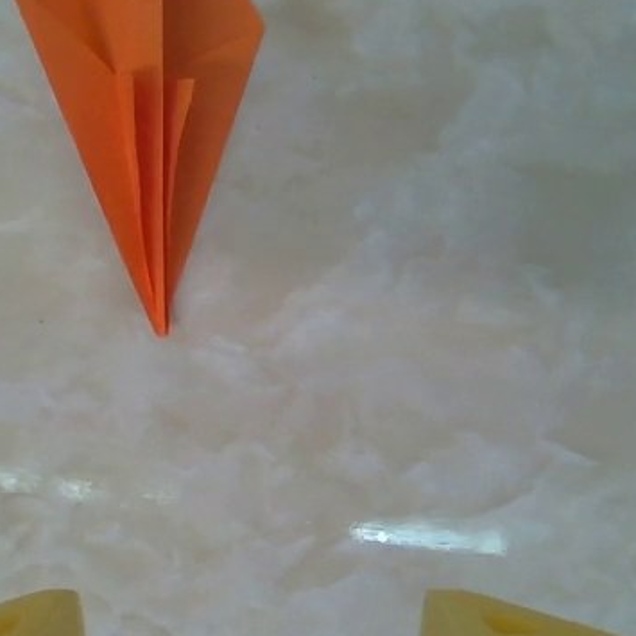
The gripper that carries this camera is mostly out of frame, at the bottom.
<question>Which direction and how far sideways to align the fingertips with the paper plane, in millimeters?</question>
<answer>41 left</answer>
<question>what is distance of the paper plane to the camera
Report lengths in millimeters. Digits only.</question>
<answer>260</answer>
